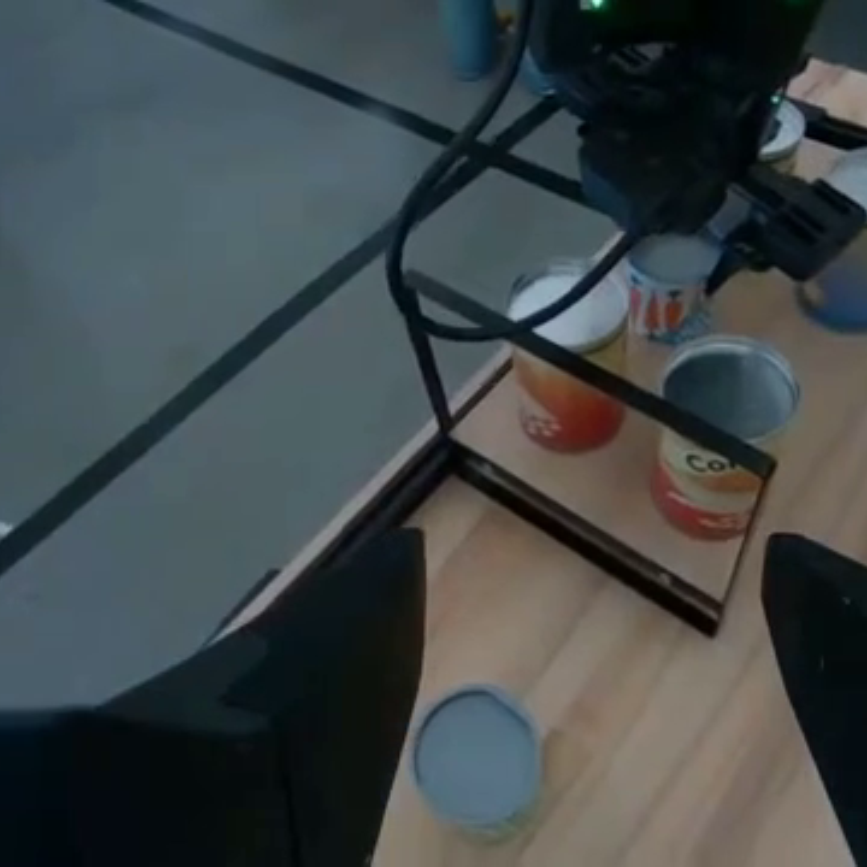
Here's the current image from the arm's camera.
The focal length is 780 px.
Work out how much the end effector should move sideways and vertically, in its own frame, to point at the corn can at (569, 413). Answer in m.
It's 0.006 metres to the right and 0.084 metres down in the gripper's frame.

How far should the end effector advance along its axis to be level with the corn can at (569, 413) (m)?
0.336 metres from the fingertips.

